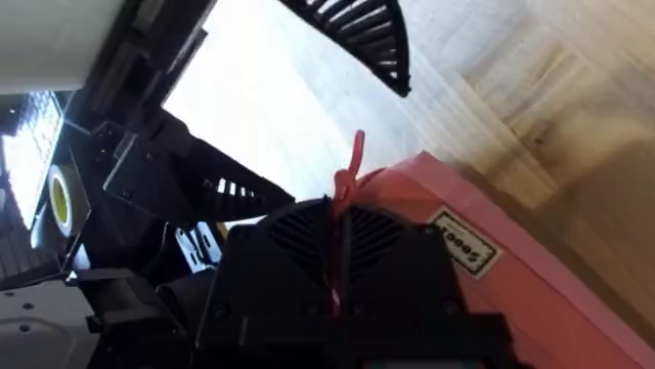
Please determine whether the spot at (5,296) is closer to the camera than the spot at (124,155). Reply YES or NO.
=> NO.
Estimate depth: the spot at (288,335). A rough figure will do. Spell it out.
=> Ninety-nine millimetres.
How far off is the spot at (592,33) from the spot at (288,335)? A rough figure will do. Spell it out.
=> One hundred ninety-six millimetres.
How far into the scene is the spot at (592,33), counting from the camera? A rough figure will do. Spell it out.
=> One hundred eighty-one millimetres.
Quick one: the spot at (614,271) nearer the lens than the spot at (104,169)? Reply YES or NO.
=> YES.
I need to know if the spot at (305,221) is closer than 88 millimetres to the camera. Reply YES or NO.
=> NO.
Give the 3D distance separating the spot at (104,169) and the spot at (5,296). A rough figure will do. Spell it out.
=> Three hundred fifty-five millimetres.
